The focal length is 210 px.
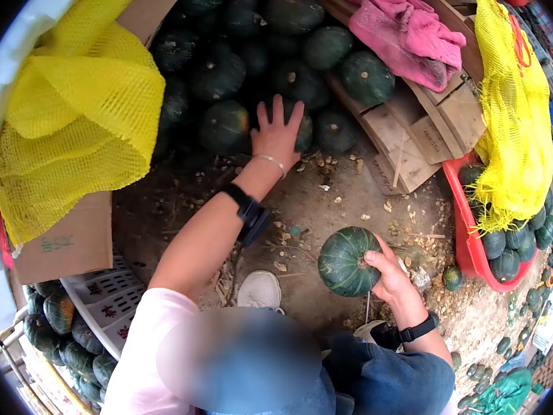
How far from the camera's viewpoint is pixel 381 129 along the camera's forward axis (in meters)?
0.368

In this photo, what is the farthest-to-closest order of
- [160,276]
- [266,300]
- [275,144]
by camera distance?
[266,300]
[275,144]
[160,276]

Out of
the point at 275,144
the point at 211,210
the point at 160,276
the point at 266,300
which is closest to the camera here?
the point at 160,276

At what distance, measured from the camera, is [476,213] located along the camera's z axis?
0.306 meters

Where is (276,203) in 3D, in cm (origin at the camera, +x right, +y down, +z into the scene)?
(-0.1, -0.8, 50.0)

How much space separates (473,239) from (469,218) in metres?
0.051

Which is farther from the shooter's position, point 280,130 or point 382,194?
point 382,194

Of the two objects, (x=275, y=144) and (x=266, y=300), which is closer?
(x=275, y=144)

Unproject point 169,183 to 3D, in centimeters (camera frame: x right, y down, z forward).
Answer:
(-27.8, -6.1, 49.8)

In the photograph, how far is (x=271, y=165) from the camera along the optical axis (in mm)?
326

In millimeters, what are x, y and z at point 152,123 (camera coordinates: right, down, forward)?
(-120, -80, 168)

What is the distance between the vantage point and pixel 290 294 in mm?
503

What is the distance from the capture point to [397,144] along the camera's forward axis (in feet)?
1.191

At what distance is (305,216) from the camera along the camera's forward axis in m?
0.501

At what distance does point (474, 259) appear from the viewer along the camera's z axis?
1.017 ft

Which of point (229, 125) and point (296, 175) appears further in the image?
point (296, 175)

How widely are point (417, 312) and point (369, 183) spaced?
1.094 ft

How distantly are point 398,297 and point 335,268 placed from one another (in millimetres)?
131

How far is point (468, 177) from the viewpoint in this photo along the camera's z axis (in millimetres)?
323

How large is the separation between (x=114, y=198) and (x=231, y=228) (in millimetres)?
407

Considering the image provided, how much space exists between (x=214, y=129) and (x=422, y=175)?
1.384ft

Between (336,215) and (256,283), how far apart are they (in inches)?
9.75

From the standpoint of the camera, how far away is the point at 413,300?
0.266 m
